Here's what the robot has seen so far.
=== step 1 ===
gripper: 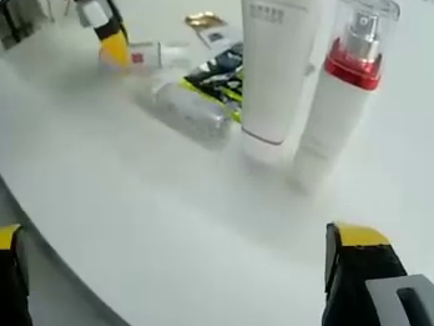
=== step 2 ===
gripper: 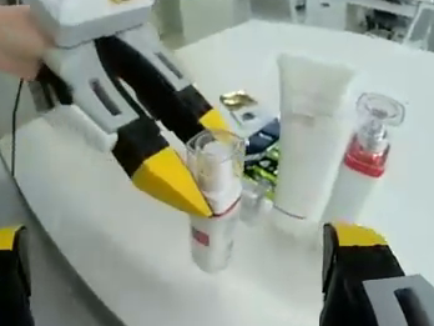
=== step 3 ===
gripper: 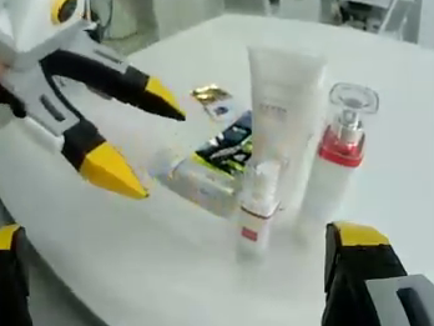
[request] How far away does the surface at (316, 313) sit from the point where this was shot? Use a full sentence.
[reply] The surface at (316, 313) lies at roughly 209 mm from the camera.
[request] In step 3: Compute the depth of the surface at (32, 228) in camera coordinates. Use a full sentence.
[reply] In camera coordinates, the surface at (32, 228) has a depth of 274 mm.
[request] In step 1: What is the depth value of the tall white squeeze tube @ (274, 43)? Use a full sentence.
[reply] Along the camera's viewing axis, the tall white squeeze tube @ (274, 43) is 155 mm out.
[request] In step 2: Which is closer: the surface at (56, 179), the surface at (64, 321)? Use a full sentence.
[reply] Of the surface at (56, 179) and the surface at (64, 321), the lower depth value goes to the surface at (64, 321).
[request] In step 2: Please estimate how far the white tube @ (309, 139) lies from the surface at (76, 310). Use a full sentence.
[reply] The Euclidean distance from the white tube @ (309, 139) to the surface at (76, 310) measures 272 mm.
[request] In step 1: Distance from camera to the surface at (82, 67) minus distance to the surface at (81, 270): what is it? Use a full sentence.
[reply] The front-to-back separation from the surface at (81, 270) back to the surface at (82, 67) is 168 mm.
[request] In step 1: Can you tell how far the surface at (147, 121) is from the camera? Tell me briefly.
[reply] The surface at (147, 121) sits 285 mm from the camera.
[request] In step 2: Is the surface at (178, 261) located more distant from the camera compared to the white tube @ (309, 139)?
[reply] yes
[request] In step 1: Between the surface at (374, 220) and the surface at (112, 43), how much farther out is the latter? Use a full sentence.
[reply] The camera's distance to the surface at (112, 43) is greater than its distance to the surface at (374, 220) by 60 mm.
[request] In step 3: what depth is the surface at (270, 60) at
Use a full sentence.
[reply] The distance from the camera to the surface at (270, 60) is 182 mm.
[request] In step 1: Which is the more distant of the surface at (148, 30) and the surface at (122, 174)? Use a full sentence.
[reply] Of the surface at (148, 30) and the surface at (122, 174), the camera is farther from the surface at (148, 30).
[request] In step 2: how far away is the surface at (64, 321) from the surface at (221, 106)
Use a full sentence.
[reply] Between the surface at (221, 106) and the surface at (64, 321), the distance is 440 mm.
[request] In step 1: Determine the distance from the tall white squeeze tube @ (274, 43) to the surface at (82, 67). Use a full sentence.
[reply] The straight-line distance between the tall white squeeze tube @ (274, 43) and the surface at (82, 67) is 325 mm.
